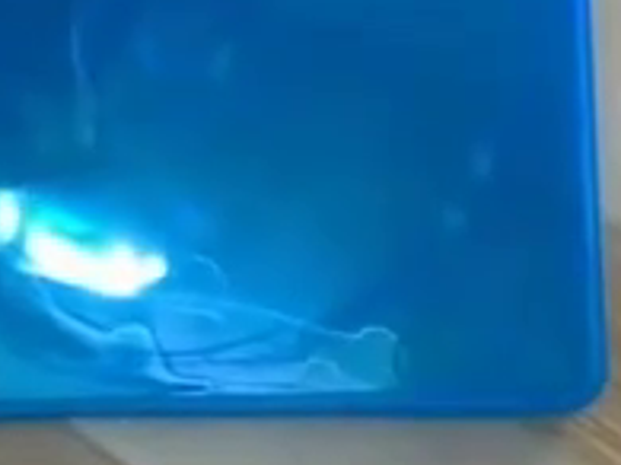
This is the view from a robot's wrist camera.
From where this photo was taken, how far away is the spot at <132, 269>?
A: 4.4 in
B: 7.2 in
Answer: B
If I'm looking through this camera, how far away is the spot at <431, 179>?
A: 19.5 in
B: 6.8 in
C: 33.0 in
D: 11.6 in
Answer: B
Let me know the depth of the spot at <208, 189>.
A: 12.5 in
B: 37.7 in
C: 21.7 in
D: 7.2 in
Answer: D
Please report the distance between the lens and the spot at <230, 285>.
A: 14.7 in
B: 7.0 in
Answer: B
